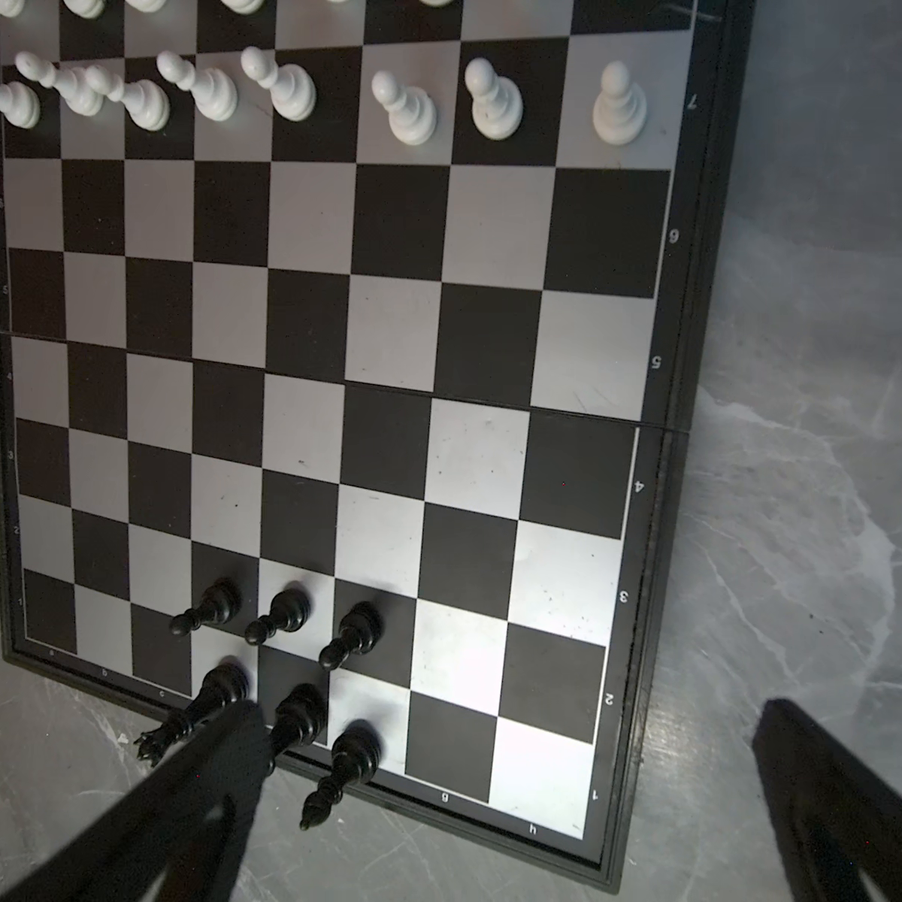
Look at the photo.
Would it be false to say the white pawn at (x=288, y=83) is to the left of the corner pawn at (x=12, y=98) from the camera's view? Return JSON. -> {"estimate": "yes"}
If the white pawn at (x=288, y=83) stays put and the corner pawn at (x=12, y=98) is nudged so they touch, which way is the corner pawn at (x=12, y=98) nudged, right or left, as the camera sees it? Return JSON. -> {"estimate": "right"}
